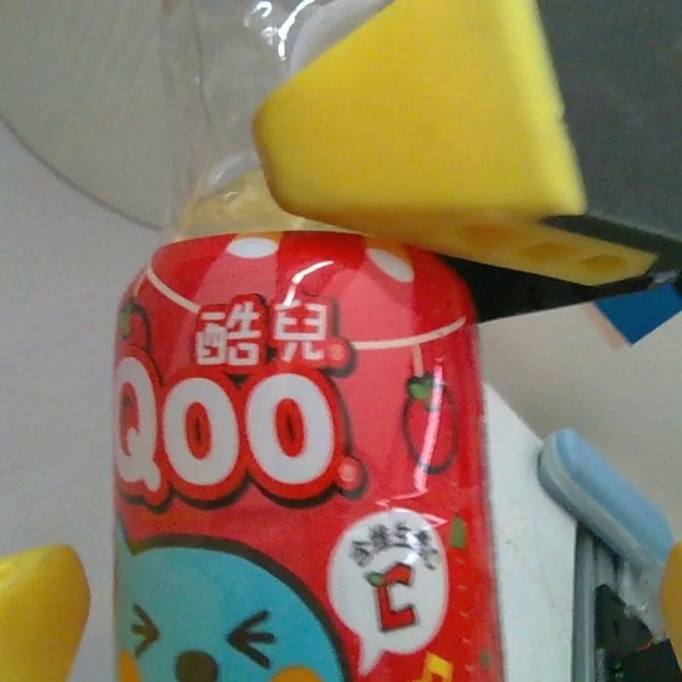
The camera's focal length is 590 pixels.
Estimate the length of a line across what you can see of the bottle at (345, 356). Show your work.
Actual span ≈ 4.8 cm
Edges: (116, 358), (476, 356)
Span in pixels = sqrt((476 - 116)^2 + (358 - 356)^2) = 360 px
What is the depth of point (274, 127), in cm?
7.4
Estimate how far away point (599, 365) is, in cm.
66.5
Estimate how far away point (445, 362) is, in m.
0.073
